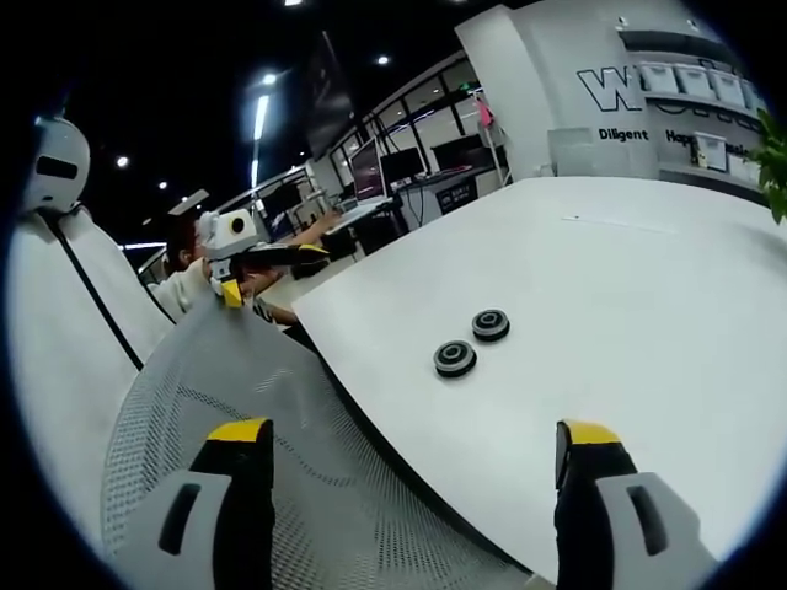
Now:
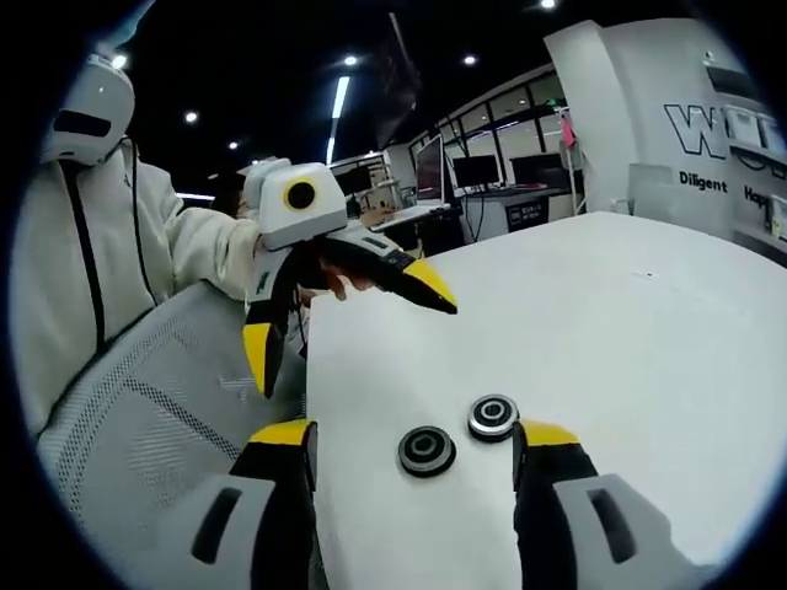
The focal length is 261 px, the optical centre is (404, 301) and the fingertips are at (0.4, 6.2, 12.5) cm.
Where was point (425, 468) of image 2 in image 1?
[457, 367]
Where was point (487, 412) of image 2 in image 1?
[485, 320]
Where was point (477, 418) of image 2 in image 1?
[479, 325]
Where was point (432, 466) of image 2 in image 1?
[461, 365]
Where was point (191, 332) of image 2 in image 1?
[214, 339]
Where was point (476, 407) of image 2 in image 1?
[476, 319]
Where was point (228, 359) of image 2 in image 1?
[248, 359]
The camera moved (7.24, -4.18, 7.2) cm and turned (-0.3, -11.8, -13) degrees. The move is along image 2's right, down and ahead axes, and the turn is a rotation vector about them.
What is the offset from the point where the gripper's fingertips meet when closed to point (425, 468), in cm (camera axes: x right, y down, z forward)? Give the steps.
Match in image 1: (457, 367)
Lens distortion: too large to triangulate
Estimated depth ≈ 15.9 cm
Right of the camera ≈ 1.6 cm
Down from the camera ≈ 12.0 cm
Offset = (right, down, depth) − fingertips = (1.6, 12.0, 15.9) − (0.4, 6.2, 12.5) = (1.2, 5.8, 3.4) cm
Between the fingers? no
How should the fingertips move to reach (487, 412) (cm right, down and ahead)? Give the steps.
Match in image 1: (485, 320)
Lens distortion: too large to triangulate
Estimated depth ≈ 18.9 cm
Right of the camera ≈ 6.7 cm
Down from the camera ≈ 8.9 cm
Offset = (right, down, depth) − fingertips = (6.7, 8.9, 18.9) − (0.4, 6.2, 12.5) = (6.3, 2.7, 6.4) cm
Between the fingers? no
